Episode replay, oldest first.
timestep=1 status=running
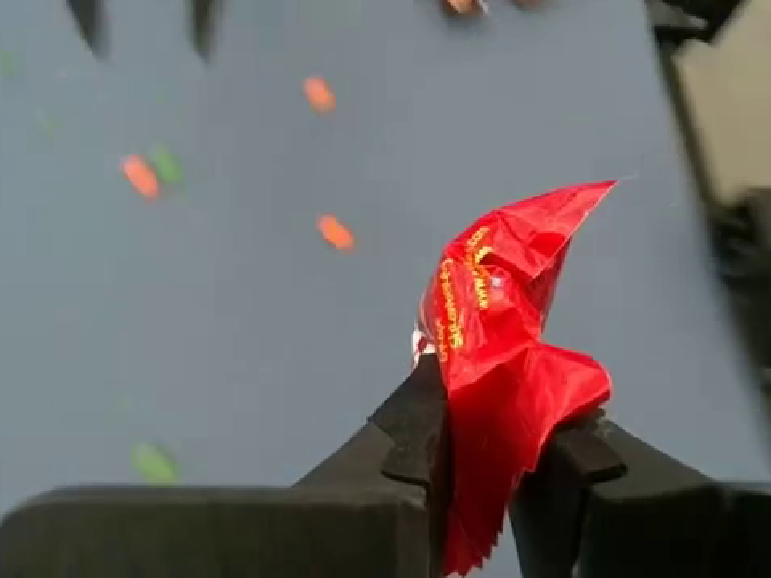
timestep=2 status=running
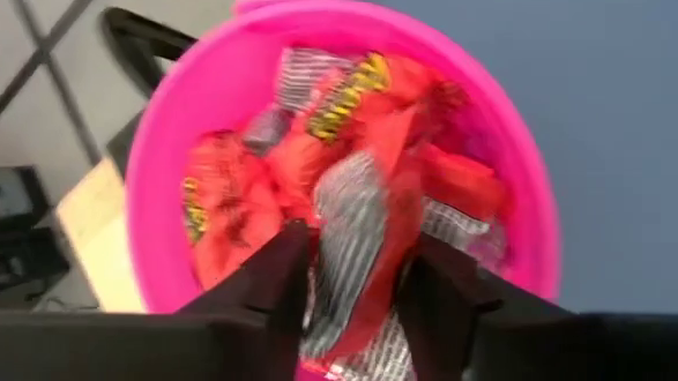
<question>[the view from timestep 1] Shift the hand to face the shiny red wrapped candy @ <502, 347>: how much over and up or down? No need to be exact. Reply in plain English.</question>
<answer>0 centimetres to the right and 2 centimetres up.</answer>
